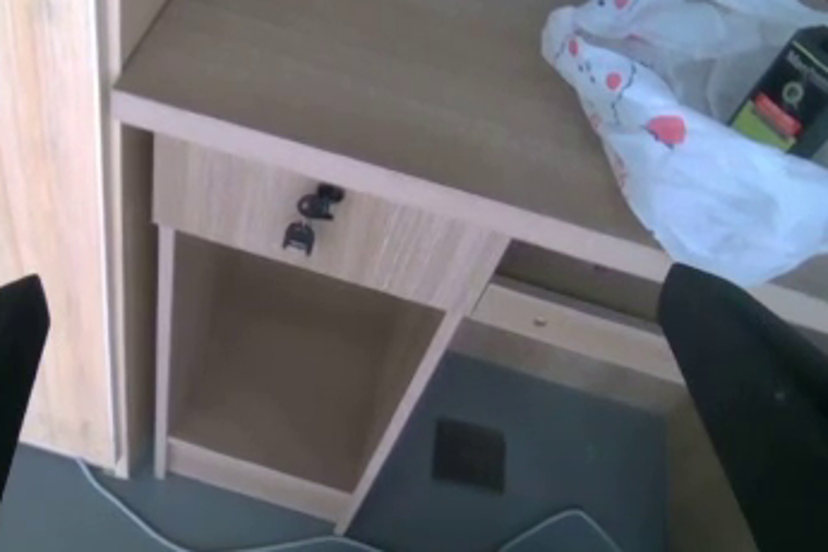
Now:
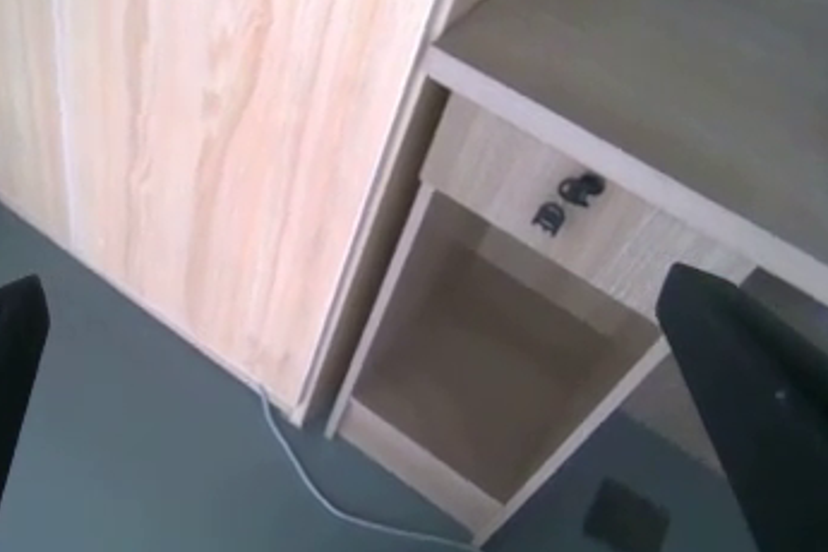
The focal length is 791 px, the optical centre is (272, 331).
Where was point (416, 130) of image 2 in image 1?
[131, 178]
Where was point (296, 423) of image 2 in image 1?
[122, 476]
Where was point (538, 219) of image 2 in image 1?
[289, 241]
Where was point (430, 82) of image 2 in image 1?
[127, 128]
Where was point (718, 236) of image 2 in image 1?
[467, 217]
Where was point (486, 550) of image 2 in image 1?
[350, 535]
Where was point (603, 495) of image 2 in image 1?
[440, 438]
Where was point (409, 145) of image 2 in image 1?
[129, 194]
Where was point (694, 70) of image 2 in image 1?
[397, 38]
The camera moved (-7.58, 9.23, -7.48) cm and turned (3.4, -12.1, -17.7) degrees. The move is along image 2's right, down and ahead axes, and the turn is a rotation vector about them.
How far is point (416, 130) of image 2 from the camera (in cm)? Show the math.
In image 1: (131, 178)
Lens distortion: small
Without the rotation = (131, 178) rotated by (-3.4, 12.1, 17.7) degrees = (342, 217)
Shift in y = 217 - 130 = 87 px
Pixels from centre = 217 - 331 = -114 px
Depth = (focal length * move down - pixels from centre * move ahead) / shift = (791 * 9.23 - (-114) * (-7.48)) / 87 = (7300.93 - 852.72) / 87 = 6448.21 / 87 = 74.1 cm
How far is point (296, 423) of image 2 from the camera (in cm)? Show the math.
In image 1: (122, 476)
Lens distortion: small
Without the rotation = (122, 476) rotated by (-3.4, 12.1, 17.7) degrees = (244, 494)
Shift in y = 494 - 423 = 71 px
Pixels from centre = 494 - 331 = 163 px
Depth = (focal length * move down - pixels from centre * move ahead) / shift = (791 * 9.23 - 163 * (-7.48)) / 71 = (7300.93 - (-1219.24)) / 71 = 8520.17 / 71 = 120.0 cm
